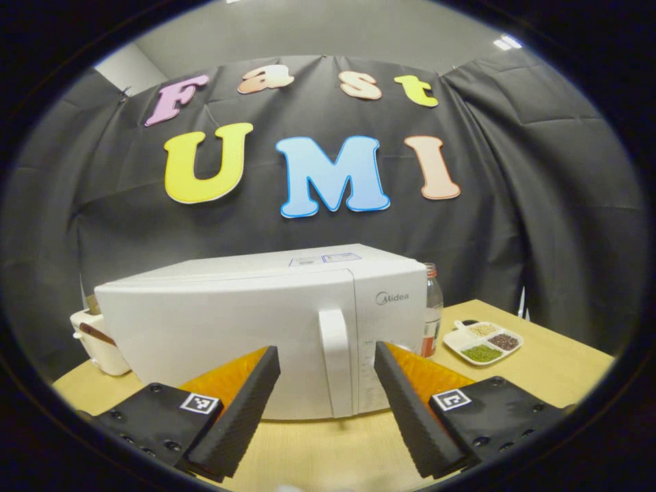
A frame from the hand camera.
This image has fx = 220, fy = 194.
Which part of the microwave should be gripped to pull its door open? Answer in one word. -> Handle
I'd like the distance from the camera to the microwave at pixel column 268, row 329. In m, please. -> Approximately 0.201 m
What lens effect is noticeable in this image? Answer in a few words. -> Fisheye distortion with dark corners
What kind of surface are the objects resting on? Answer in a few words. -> A light wooden table
